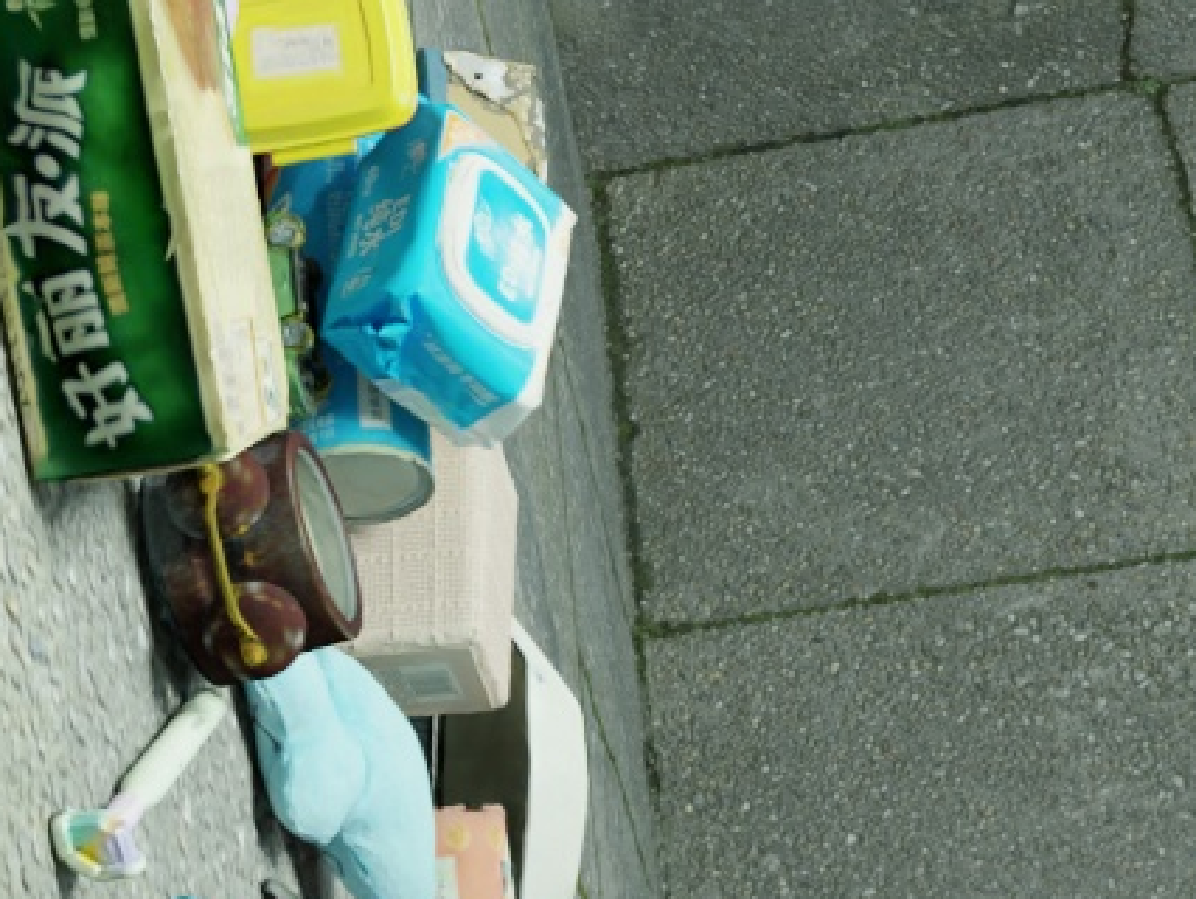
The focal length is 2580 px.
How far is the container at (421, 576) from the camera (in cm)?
116.3
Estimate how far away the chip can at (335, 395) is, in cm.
113.7
